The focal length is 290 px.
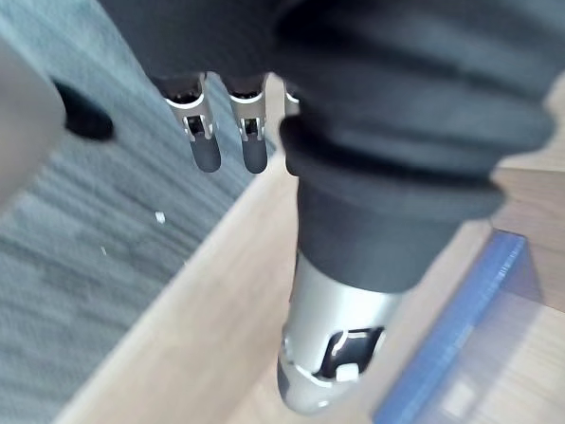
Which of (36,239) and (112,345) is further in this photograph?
(112,345)

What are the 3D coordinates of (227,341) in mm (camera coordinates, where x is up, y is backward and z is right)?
(-298, -662, -127)

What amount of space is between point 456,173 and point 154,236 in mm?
635

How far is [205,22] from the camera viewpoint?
51 millimetres

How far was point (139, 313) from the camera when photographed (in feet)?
2.043

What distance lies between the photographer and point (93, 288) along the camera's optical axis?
570 millimetres

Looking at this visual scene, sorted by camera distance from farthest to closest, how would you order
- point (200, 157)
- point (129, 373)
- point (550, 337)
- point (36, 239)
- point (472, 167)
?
point (129, 373) > point (36, 239) > point (550, 337) > point (200, 157) > point (472, 167)

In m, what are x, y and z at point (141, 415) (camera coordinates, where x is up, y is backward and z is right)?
(-0.427, -0.601, -0.295)

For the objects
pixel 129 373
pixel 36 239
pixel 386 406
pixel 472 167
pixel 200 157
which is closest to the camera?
pixel 472 167

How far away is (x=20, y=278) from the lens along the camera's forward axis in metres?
0.510

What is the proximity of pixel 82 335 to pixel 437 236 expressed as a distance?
2.343 feet

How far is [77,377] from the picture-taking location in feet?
1.922

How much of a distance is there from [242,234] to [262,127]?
0.493m

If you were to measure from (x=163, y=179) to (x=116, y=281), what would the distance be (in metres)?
0.225

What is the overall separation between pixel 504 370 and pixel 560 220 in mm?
243

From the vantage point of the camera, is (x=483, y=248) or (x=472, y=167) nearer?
(x=472, y=167)

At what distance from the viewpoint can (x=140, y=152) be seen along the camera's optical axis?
22.38 inches

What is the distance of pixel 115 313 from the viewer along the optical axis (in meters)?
0.598

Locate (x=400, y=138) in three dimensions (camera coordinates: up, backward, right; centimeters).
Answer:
(1.2, -4.6, 1.9)

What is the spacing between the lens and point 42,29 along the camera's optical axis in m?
0.469

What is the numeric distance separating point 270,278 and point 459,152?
666 mm

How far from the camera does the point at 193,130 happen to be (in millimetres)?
138

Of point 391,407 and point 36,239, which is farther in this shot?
point 36,239
